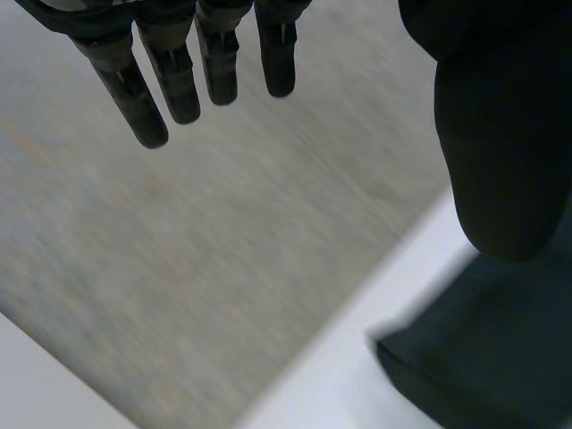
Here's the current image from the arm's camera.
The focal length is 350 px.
distance from camera to the spot at (x=74, y=331): 589 mm
the spot at (x=268, y=416) range from camera: 569 mm
lens-to-spot at (x=121, y=399) distance: 601 mm
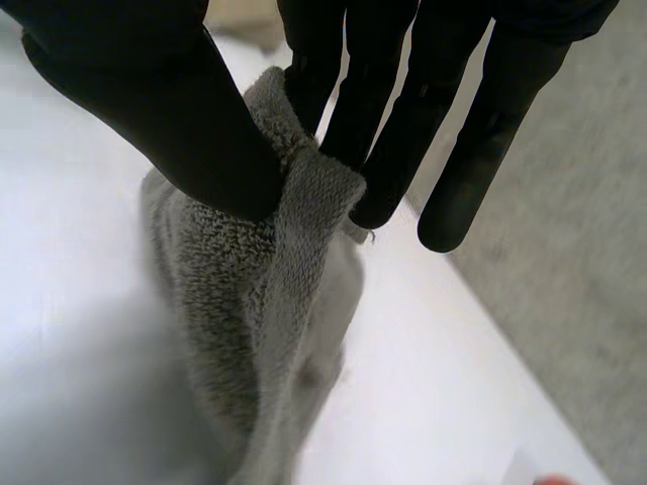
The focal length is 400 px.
distance from camera to the spot at (x=609, y=173): 564 mm
the spot at (x=329, y=426) range from camera: 288 mm
lens-to-spot at (x=596, y=349) distance: 585 mm
